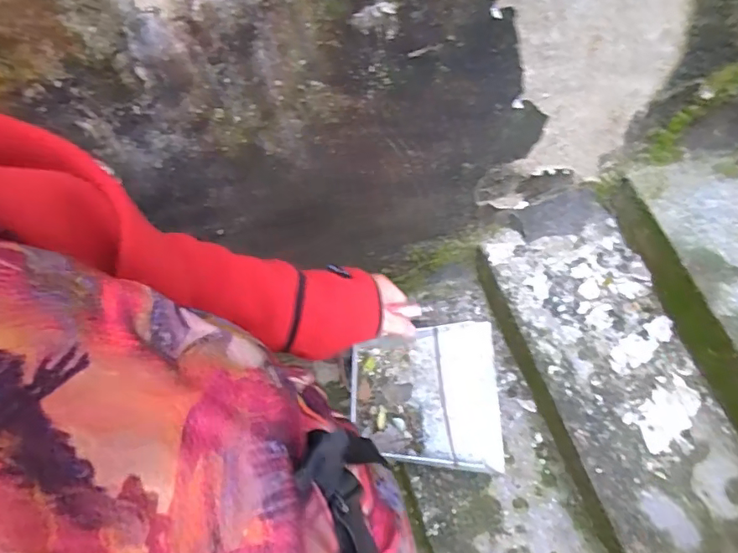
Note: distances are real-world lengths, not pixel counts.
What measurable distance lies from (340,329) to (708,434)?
0.816 metres

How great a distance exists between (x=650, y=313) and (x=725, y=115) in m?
0.404

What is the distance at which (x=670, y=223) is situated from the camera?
0.925 metres

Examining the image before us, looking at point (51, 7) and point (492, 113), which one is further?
point (492, 113)

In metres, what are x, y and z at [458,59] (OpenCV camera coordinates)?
(0.132, -0.320, 0.727)

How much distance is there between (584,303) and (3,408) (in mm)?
1015

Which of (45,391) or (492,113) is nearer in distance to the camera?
(45,391)

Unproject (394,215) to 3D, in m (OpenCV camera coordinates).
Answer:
(0.053, -0.120, 1.001)

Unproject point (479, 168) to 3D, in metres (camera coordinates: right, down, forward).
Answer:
(0.202, -0.197, 0.914)

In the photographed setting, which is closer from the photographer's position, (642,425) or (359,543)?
(359,543)

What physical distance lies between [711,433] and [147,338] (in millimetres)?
1037

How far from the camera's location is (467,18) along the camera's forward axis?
674mm

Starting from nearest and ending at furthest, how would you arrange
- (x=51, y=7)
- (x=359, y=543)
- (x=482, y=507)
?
1. (x=359, y=543)
2. (x=51, y=7)
3. (x=482, y=507)

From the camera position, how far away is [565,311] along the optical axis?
1.033 meters

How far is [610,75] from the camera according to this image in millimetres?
785

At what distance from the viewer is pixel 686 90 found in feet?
2.700

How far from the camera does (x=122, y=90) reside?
0.689m

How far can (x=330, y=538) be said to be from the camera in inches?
11.04

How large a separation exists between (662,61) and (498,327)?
0.634m

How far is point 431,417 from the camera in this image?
1.015 m

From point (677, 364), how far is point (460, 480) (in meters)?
0.491

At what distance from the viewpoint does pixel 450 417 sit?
39.69 inches

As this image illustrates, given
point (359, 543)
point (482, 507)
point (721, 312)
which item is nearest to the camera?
point (359, 543)
